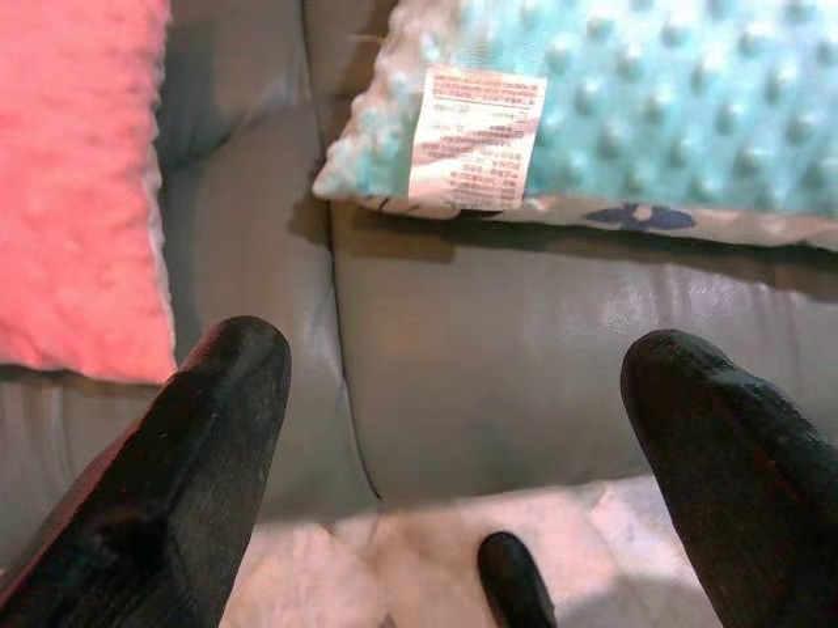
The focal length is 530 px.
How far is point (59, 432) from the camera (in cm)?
26.7
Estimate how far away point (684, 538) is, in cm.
8.3
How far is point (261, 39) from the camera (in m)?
0.36
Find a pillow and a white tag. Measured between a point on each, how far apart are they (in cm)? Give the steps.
Pillow: at (83, 271), depth ~ 22.4 cm
White tag: at (481, 114), depth ~ 22.5 cm
Gap in the image plane ~ 18.1 cm
Depth gap = 22.5 - 22.4 = 0.1 cm
Straight-line distance = sqrt(gap in the image plane**2 + depth gap**2) = sqrt(18.1**2 + 0.1**2) = 18.1 cm
